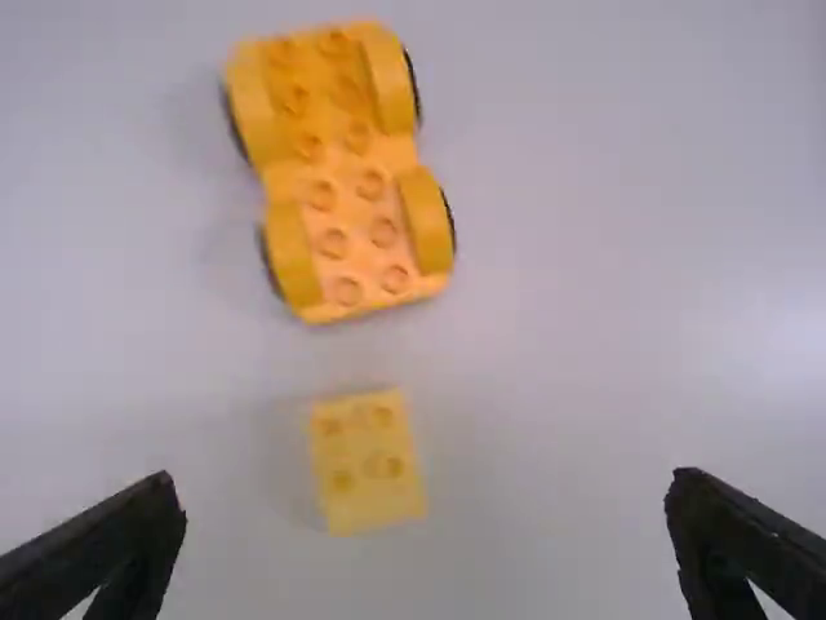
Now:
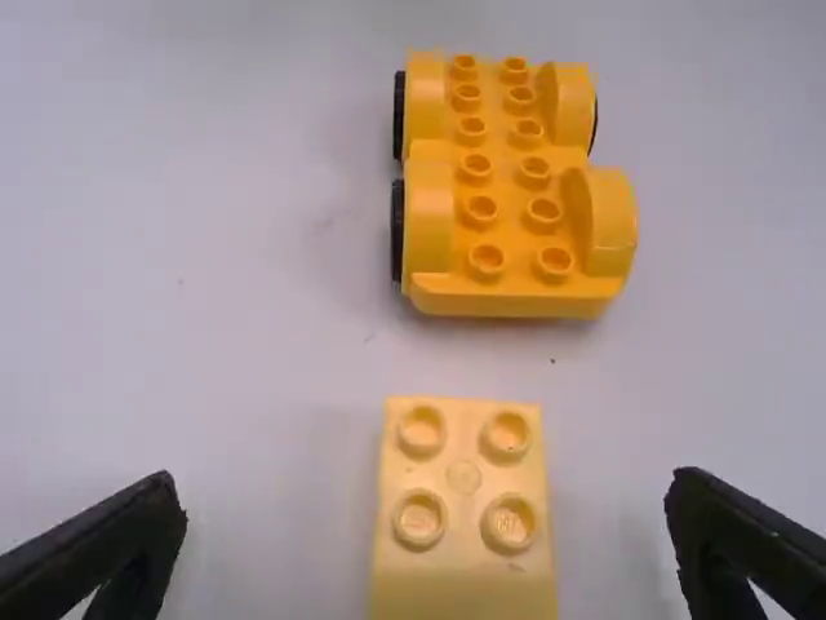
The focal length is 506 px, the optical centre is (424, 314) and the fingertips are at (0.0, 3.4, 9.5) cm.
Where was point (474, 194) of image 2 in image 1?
[325, 224]
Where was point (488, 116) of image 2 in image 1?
[319, 123]
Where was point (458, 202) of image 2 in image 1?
[315, 235]
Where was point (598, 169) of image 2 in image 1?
[419, 176]
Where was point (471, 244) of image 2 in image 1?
[334, 275]
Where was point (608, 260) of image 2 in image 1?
[435, 263]
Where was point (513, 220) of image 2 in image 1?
[362, 239]
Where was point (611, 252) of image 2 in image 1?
[435, 261]
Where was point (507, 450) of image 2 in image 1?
[384, 428]
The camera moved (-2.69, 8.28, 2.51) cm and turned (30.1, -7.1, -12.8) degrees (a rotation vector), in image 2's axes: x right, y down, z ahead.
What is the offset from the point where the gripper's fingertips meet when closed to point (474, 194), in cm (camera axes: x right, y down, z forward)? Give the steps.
Same point in image 1: (325, 224)
Lens distortion: small
Corrected for the turn = (325, 224) rotated by (-30.1, 7.1, 12.8) degrees = (379, 482)
Shift in y = 482 - 194 = 288 px
Pixels from centre = 482 - 314 = 168 px
Depth = (focal length · move down - pixels from centre · move ahead) / shift = (506 · 8.28 - 168 · 2.51) / 288 = (4189.68 - 421.68) / 288 = 3768 / 288 = 13.1 cm
Right of the camera = (x - centre x) · depth / focal length = (474 - 424) · 13.1 / 506 = 1.3 cm
Down from the camera = (y - centre y) · depth / focal length = (194 - 314) · 13.1 / 506 = -3.1 cm
From the fingertips = (right, down, depth) - fingertips = (1.3, -3.1, 13.1) - (0.0, 3.4, 9.5) = (1.3, -6.5, 3.6) cm
Between the fingers? no
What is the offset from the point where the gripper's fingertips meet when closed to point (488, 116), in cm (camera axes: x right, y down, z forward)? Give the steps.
Same point in image 1: (319, 123)
Lens distortion: small
Corrected for the turn = (319, 123) rotated by (-30.1, 7.1, 12.8) degrees = (401, 387)
Shift in y = 387 - 116 = 271 px
Pixels from centre = 387 - 314 = 73 px
Depth = (focal length · move down - pixels from centre · move ahead) / shift = (506 · 8.28 - 73 · 2.51) / 271 = (4189.68 - 183.23) / 271 = 4006.45 / 271 = 14.8 cm
Right of the camera = (x - centre x) · depth / focal length = (488 - 424) · 14.8 / 506 = 1.9 cm
Down from the camera = (y - centre y) · depth / focal length = (116 - 314) · 14.8 / 506 = -5.8 cm
From the fingertips = (right, down, depth) - fingertips = (1.9, -5.8, 14.8) - (0.0, 3.4, 9.5) = (1.9, -9.2, 5.3) cm
Between the fingers? no
